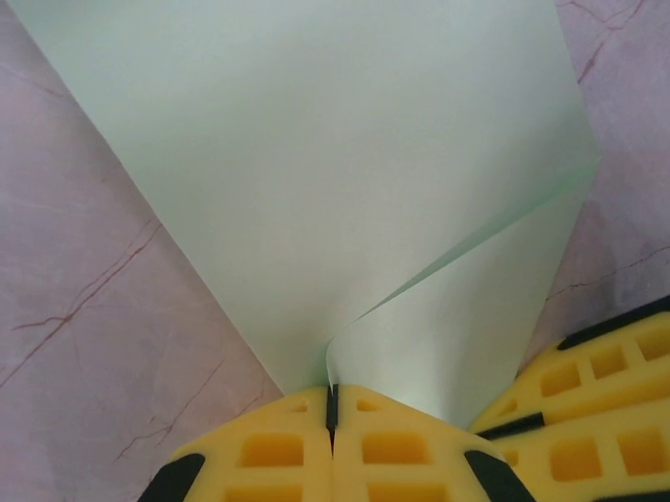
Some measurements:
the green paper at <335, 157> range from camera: 8.1 cm
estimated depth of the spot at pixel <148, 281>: 7.4 cm
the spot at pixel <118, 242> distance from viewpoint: 7.1 cm
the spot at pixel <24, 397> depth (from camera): 7.1 cm
